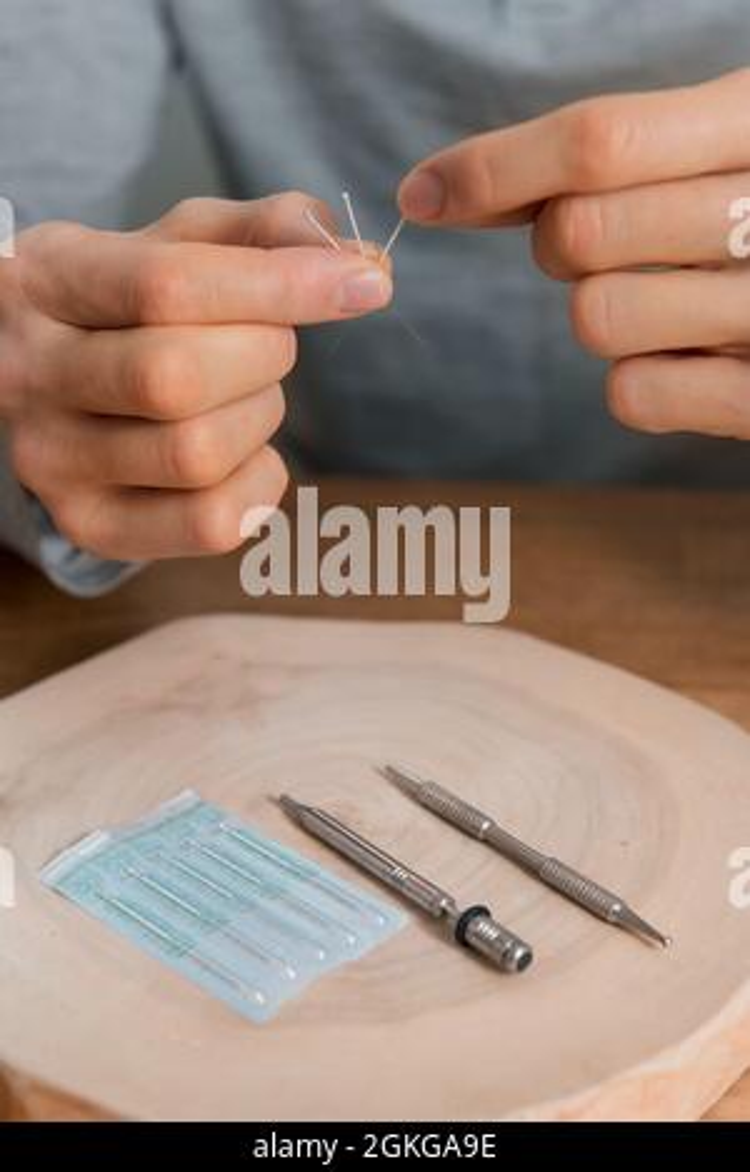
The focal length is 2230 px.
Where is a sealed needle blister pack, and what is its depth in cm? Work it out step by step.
Location: (221, 903)
Edge pixels: (58, 855), (368, 950)
Size in pixels = √((368 − 58)² + (950 − 855)²) = 324 px
True size ≈ 9.0 cm
Distance from the camera = focal length × true size ÷ size in pixels = 2230 × 9.0 ÷ 324 = 61.9 cm
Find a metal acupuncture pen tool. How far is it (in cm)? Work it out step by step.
Location: (523, 853)
Edge pixels: (383, 768), (668, 945)
Size in pixels = √((668 − 383)² + (945 − 768)²) = 335 px
True size ≈ 9.5 cm
Distance from the camera = focal length × true size ÷ size in pixels = 2230 × 9.5 ÷ 335 = 63.2 cm
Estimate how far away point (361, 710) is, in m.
0.710
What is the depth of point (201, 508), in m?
0.688
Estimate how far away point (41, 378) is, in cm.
69.6
